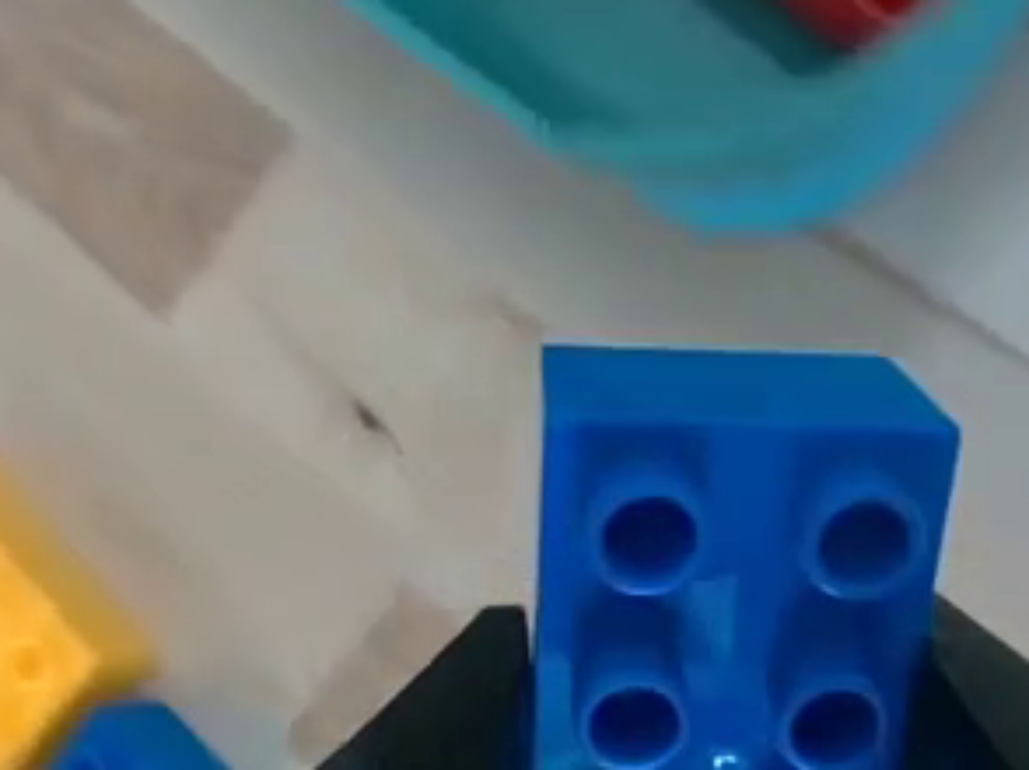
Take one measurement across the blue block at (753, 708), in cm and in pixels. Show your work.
Actual size ≈ 2.9 cm
Opposite edges: (538, 700), (905, 714)
Apparent size = √((905 - 538)² + (714 - 700)²) = 367 px
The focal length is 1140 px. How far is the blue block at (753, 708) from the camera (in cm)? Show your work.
Depth = focal length × actual size / apparent size = 1140 × 2.9 / 367 = 9.0 cm
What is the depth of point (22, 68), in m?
0.239
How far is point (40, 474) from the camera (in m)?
0.232
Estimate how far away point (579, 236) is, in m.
0.203
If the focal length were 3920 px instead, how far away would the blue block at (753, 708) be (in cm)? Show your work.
Depth = focal length × actual size / apparent size = 3920 × 2.9 / 367 = 31.0 cm
